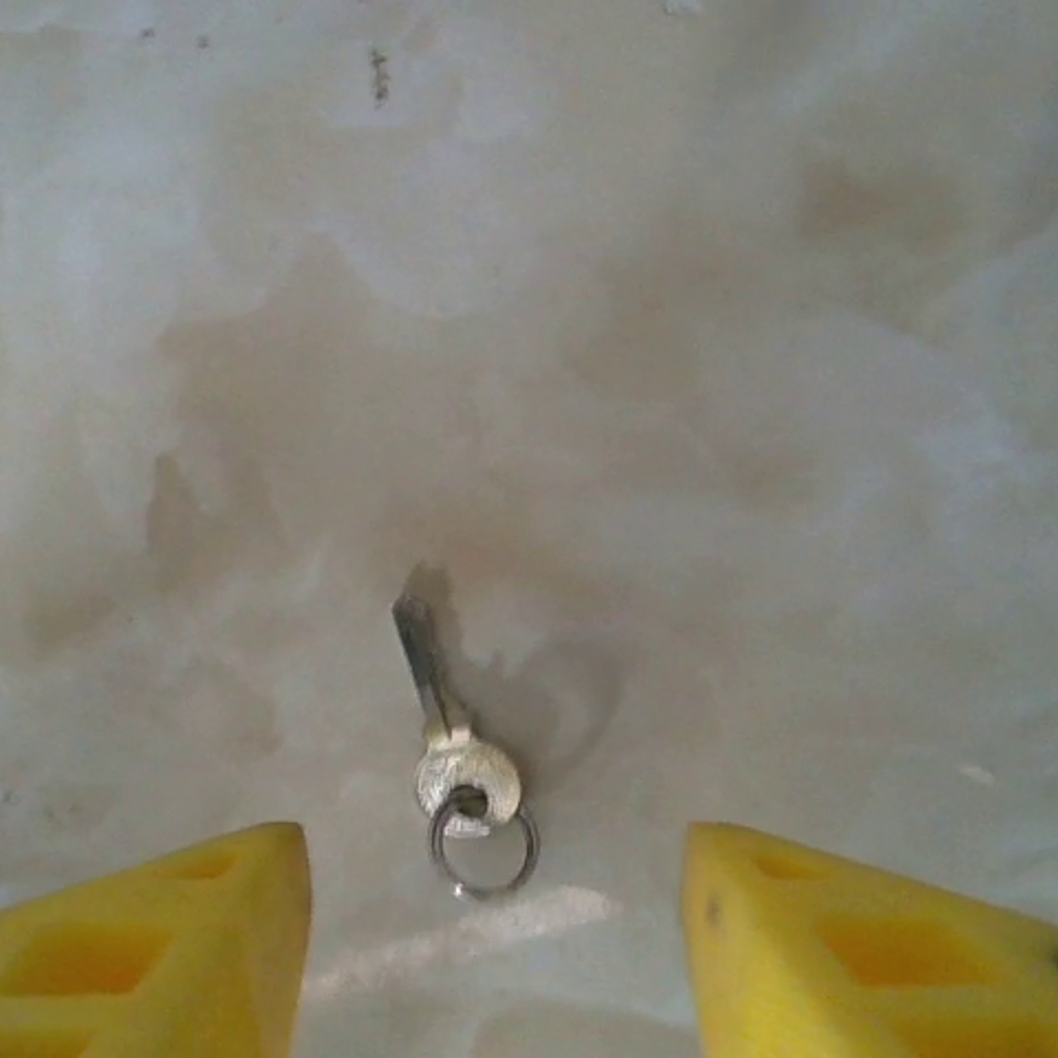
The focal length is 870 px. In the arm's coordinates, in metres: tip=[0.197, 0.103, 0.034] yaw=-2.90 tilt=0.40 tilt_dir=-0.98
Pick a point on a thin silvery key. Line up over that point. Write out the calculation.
Thin silvery key: pixel (444, 728)
Going straight down, the gripper lands at: (523, 777)
Gap right in the image ≈ -0.011 m
Gap up in the image ≈ 0.006 m
Image right, in the arm's axes = (cos(yaw), sin(yaw)) = (cos(-2.90), sin(-2.90)) = (-0.971, -0.239)
Image up, in the arm's axes = (-sin(yaw), cos(yaw)) = (0.239, -0.971)
Move = gap right × image right + gap up × image up = -0.011 × (-0.971, -0.239) + 0.006 × (0.239, -0.971) = (0.012, -0.003) m
Goal = tip + move = (0.197, 0.103) + (0.012, -0.003) = (0.209, 0.100) m
Distance to move = √(0.012² + (-0.003)²) = 0.012 m
Already lined up (within 0.02 m)? 0.012 < 0.02, so yes
